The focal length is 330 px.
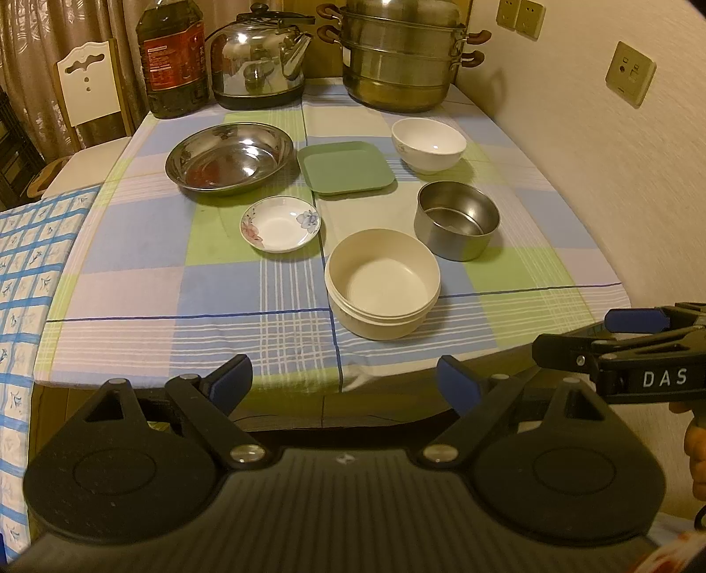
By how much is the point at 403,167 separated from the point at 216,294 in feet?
1.207

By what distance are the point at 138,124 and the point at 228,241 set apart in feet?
4.880

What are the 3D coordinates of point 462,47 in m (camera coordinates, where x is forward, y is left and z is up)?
(0.565, -0.262, 0.518)

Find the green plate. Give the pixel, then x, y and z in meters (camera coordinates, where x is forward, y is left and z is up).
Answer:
[345, 166], at (0.520, -0.001, 0.186)

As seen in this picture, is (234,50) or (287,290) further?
(234,50)

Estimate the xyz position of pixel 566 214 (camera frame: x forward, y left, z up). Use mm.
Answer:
(498, -407, 120)

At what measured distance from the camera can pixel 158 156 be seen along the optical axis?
0.535 m

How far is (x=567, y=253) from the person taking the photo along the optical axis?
0.437 m

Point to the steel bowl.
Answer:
(456, 226)

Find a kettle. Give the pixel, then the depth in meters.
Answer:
(260, 57), 0.575 meters

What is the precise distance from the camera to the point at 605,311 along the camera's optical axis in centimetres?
37.2

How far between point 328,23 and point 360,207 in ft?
1.829

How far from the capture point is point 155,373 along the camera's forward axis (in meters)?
0.296

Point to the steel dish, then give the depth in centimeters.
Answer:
(230, 157), 52.6 centimeters

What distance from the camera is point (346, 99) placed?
27.63 inches

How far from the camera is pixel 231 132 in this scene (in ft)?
1.782

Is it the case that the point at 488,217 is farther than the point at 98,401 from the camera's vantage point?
Yes

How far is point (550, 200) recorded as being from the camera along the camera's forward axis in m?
0.519

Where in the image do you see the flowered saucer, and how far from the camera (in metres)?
(281, 223), 0.435 metres

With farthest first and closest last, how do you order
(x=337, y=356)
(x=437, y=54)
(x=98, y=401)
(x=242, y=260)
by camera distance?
(x=437, y=54) → (x=242, y=260) → (x=337, y=356) → (x=98, y=401)

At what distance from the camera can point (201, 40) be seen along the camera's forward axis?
1.799 feet

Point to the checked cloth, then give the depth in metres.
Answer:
[132, 282], 0.361 metres

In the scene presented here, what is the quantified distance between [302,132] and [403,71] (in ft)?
0.820
